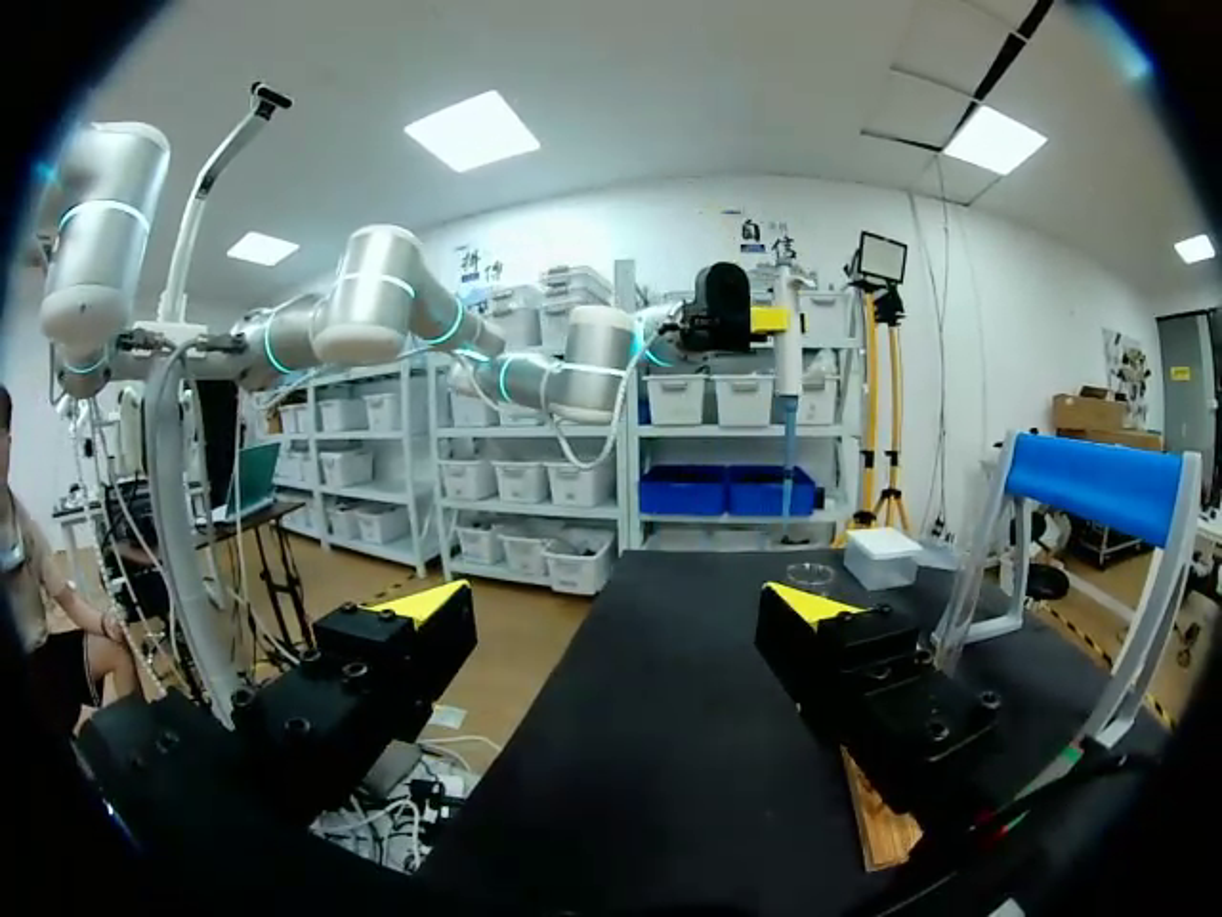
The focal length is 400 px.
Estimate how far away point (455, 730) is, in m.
1.044
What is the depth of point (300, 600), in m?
1.129
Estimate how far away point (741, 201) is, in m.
2.204
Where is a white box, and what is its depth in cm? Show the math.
Pixel: (745, 396)
Edges: (744, 375), (744, 425)
Apparent size = 425 − 375 = 50 px
Real size ≈ 22.7 cm
Depth = focal length × real size / apparent size = 400 × 22.7 / 50 = 181.6 cm
